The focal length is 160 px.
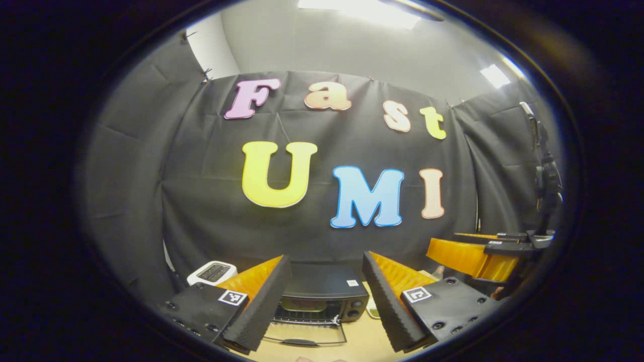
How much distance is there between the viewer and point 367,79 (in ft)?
2.559

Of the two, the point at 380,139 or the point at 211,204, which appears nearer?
the point at 211,204

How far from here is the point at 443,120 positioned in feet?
2.623

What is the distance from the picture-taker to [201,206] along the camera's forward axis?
627 mm

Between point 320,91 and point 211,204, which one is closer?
point 211,204

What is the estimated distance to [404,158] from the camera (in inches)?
29.58

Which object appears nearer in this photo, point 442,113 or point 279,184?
point 279,184

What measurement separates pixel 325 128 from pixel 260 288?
0.759 m

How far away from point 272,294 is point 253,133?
78.1 centimetres

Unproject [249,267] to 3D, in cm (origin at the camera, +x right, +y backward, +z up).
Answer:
(-36.3, -63.9, -47.6)

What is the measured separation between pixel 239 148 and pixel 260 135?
12.7 cm

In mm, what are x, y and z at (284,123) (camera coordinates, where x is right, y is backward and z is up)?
(-187, -723, 336)

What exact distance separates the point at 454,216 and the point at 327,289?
0.898 metres

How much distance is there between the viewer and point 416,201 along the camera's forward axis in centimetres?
73.6

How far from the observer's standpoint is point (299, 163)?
705mm

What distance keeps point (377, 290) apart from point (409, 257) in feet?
2.773

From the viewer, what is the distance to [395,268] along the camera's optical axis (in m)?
0.103

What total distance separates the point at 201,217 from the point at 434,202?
4.091 ft

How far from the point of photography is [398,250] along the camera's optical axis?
70.8cm

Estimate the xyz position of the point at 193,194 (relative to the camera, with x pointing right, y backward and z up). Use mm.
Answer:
(-653, -623, -61)

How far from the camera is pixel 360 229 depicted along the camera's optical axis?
0.707 meters
